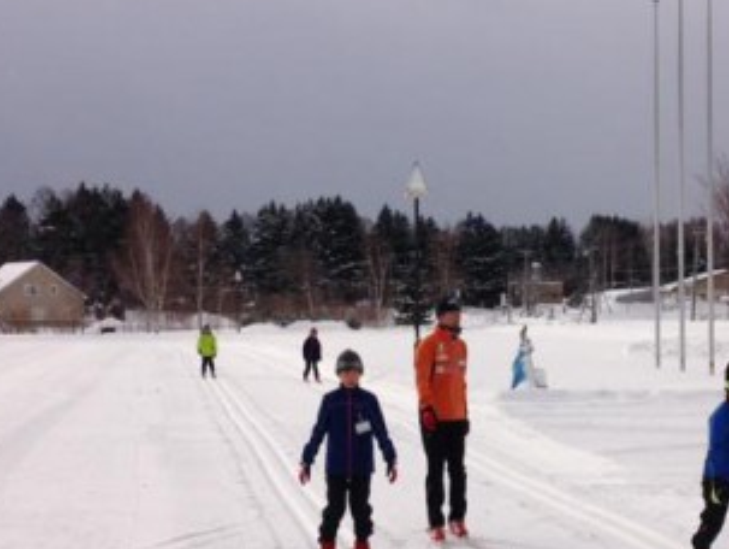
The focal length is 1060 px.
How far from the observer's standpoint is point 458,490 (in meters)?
7.86

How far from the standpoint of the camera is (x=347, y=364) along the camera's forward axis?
7.18 m

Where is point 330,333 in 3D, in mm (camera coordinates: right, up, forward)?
(-2050, -3880, 68482)

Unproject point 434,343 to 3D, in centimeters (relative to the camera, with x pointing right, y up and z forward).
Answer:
(53, -52, 789)

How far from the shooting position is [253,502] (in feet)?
31.4

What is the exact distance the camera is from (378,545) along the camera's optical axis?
7.74 meters

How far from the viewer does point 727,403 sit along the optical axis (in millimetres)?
6312

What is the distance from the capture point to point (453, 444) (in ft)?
26.1

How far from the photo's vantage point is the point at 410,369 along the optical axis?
1144 inches

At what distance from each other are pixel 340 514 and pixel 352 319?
7329 cm

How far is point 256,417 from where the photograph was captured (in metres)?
17.3

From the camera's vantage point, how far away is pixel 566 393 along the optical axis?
19309 millimetres

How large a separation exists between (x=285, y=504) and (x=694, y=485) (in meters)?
3.92

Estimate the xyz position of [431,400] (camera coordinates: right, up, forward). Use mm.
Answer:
(514, -960, 7949)

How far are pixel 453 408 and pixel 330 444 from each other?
1187 mm
